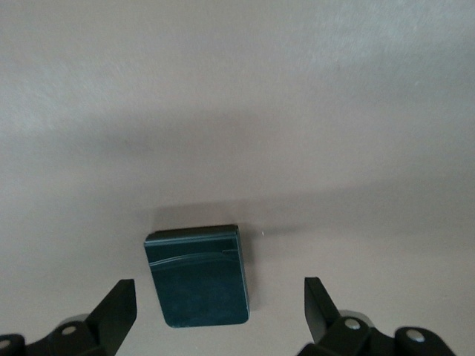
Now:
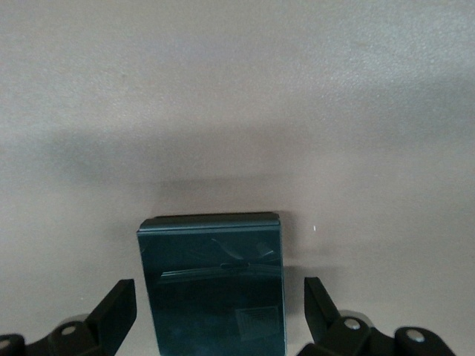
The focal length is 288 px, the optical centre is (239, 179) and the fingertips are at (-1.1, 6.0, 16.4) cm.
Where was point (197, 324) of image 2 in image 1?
[188, 301]
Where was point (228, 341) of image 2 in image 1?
[210, 312]
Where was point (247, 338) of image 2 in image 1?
[222, 309]
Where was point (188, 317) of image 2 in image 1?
[182, 297]
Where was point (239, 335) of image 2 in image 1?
[217, 309]
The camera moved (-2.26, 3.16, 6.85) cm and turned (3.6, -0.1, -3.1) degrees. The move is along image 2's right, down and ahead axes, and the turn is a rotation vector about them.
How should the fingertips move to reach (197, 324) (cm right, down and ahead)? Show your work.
In image 1: (188, 301)
Lens distortion: small
Corrected for the turn = (188, 301) rotated by (-3.6, 0.1, 3.1) degrees = (180, 320)
Parallax in x = 180 - 197 = -17 px
Pixels from centre = 180 - 239 = -59 px
Depth = (focal length * move right - pixels from centre * move ahead) / parallax = (288 * (-2.26) - (-59) * 6.85) / (-17) = (-650.88 - (-404.15)) / (-17) = -246.73 / (-17) = 14.5 cm
Right of the camera = (x - centre x) * depth / focal length = (197 - 239) * 14.5 / 288 = -2.1 cm
Down from the camera = (y - centre y) * depth / focal length = (324 - 179) * 14.5 / 288 = 7.3 cm
From the fingertips = (right, down, depth) - fingertips = (-2.1, 7.3, 14.5) - (-1.1, 6.0, 16.4) = (-1.0, 1.3, -1.9) cm
Would closing now pinch that exact spot? maybe
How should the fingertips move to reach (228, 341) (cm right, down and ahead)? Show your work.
In image 1: (210, 312)
Lens distortion: small
Corrected for the turn = (210, 312) rotated by (-3.6, 0.1, 3.1) degrees = (202, 333)
Parallax in x = 202 - 228 = -26 px
Pixels from centre = 202 - 239 = -37 px
Depth = (focal length * move right - pixels from centre * move ahead) / parallax = (288 * (-2.26) - (-37) * 6.85) / (-26) = (-650.88 - (-253.45)) / (-26) = -397.43 / (-26) = 15.3 cm
Right of the camera = (x - centre x) * depth / focal length = (228 - 239) * 15.3 / 288 = -0.6 cm
Down from the camera = (y - centre y) * depth / focal length = (341 - 179) * 15.3 / 288 = 8.6 cm
From the fingertips = (right, down, depth) - fingertips = (-0.6, 8.6, 15.3) - (-1.1, 6.0, 16.4) = (0.5, 2.6, -1.1) cm
Would closing now pinch that exact spot? no
